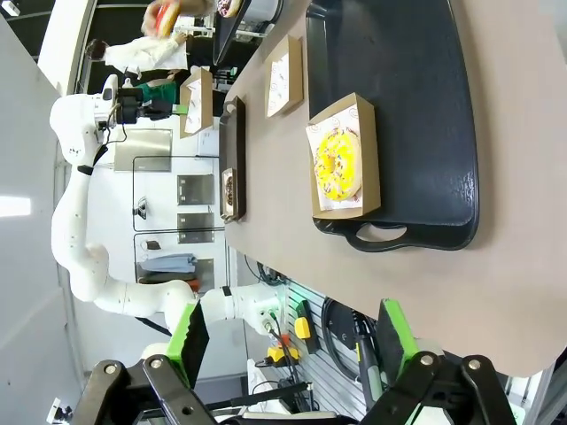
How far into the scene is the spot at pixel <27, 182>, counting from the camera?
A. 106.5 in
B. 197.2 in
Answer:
A.
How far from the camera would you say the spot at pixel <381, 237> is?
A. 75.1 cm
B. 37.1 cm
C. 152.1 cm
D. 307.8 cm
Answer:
B.
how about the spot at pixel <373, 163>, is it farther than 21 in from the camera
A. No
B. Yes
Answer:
A.
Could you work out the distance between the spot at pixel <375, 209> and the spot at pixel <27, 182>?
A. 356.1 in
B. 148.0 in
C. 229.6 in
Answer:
B.
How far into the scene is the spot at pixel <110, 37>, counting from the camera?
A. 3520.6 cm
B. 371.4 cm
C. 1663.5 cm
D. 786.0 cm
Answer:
B.
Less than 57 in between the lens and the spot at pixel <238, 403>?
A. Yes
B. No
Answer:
A.
